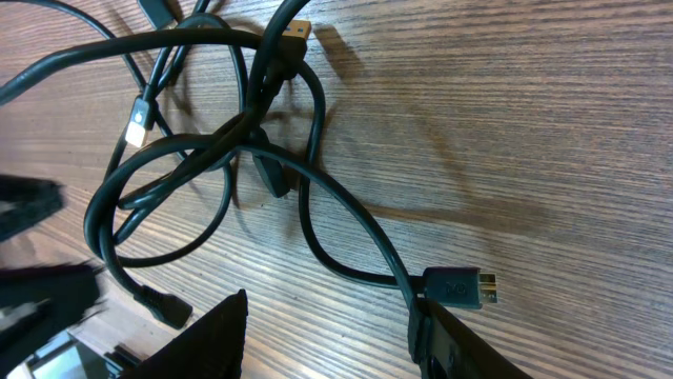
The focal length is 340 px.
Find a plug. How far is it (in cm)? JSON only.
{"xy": [461, 287], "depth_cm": 12.5}
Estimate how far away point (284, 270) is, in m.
0.231
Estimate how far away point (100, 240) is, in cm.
13.9
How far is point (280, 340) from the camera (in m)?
0.260
